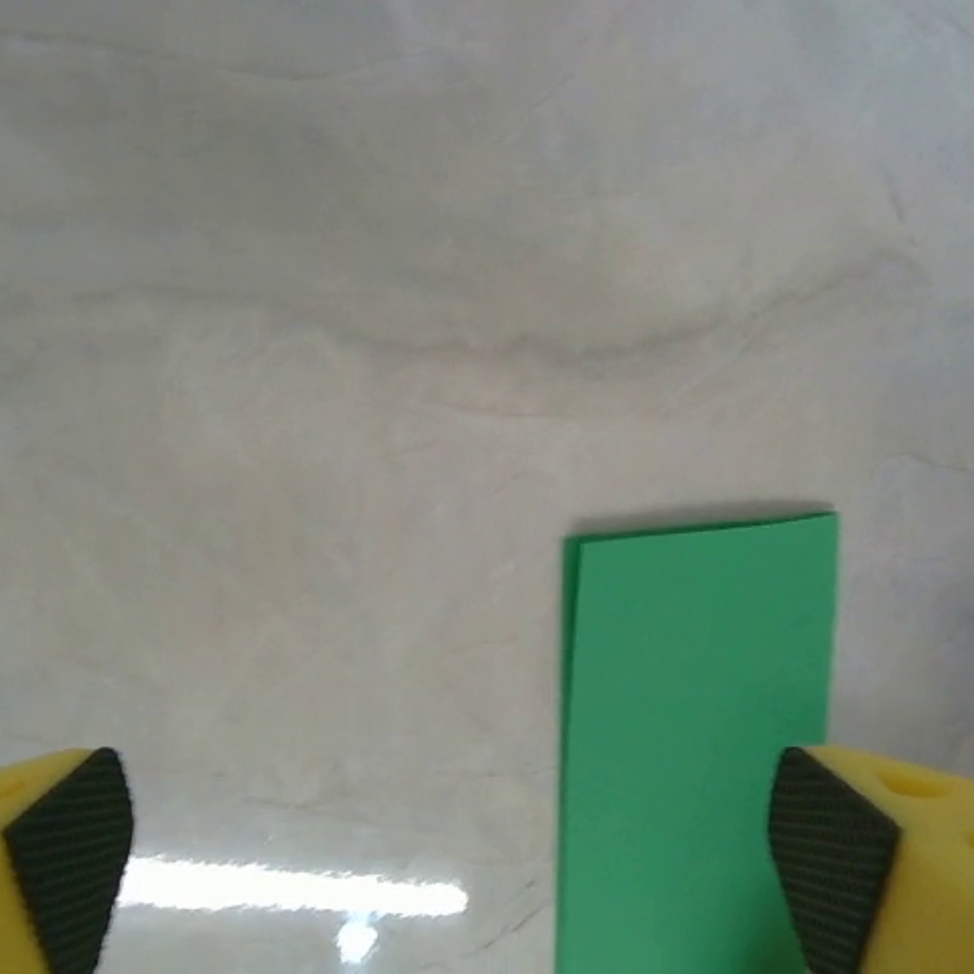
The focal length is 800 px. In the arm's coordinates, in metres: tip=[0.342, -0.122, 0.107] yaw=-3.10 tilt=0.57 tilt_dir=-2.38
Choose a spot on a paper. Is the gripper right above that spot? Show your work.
Paper: at (697, 731)
Spot straight below the gripper: (265, 619)
Error right in the image: about 0.122 m
Error up in the image: about -0.047 m
Image right, in the arm's axes = (cos(yaw), sin(yaw)) = (cos(-3.10), sin(-3.10)) = (-0.999, -0.042)
Image up, in the arm's axes = (-sin(yaw), cos(yaw)) = (0.042, -0.999)
Move = error right * image right + error up * image up = 0.122 * (-0.999, -0.042) + (-0.047) * (0.042, -0.999) = (-0.124, 0.042) m
Goal = tip + move = (0.342, -0.122) + (-0.124, 0.042) = (0.218, -0.080) m
Length of the move = sqrt((-0.124)^2 + 0.042^2) = 0.131 m
Lined up (within 0.02 m)? 0.131 >= 0.02, so no
